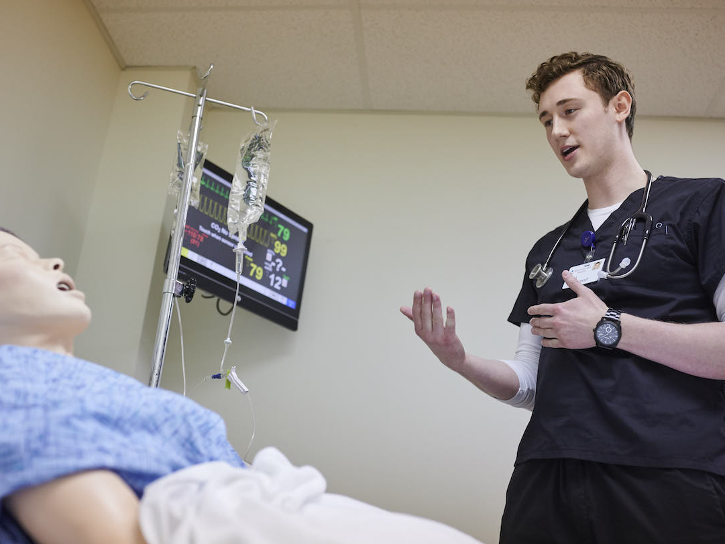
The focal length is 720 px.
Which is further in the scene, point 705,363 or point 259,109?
point 259,109

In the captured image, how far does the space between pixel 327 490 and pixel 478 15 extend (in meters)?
1.90

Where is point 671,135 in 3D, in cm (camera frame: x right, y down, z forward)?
(137, -60, 324)

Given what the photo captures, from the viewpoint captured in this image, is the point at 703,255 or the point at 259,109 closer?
the point at 703,255

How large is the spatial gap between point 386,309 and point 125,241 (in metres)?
1.12

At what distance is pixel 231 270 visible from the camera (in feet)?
9.13

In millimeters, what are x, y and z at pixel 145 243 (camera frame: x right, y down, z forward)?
(-892, -116, 2912)

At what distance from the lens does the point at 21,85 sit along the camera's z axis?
2.47 metres

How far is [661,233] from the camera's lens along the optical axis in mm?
1531

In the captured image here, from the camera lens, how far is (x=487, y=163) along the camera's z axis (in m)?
3.24

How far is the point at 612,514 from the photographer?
1.36 metres

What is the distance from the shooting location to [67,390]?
36.3 inches

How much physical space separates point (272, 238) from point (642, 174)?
1.60 metres

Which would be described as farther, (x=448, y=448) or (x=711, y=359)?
(x=448, y=448)

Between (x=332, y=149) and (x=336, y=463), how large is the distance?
141 centimetres

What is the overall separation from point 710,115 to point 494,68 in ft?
3.36

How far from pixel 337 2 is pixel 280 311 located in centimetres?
122

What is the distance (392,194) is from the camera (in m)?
3.21

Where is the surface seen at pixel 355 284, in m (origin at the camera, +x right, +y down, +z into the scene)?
(-0.03, 0.05, 3.07)

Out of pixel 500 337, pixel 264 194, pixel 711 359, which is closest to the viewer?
pixel 711 359

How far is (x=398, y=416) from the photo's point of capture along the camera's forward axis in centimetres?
286

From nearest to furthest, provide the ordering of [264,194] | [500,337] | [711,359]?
[711,359] < [264,194] < [500,337]

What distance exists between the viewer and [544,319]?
4.77 ft
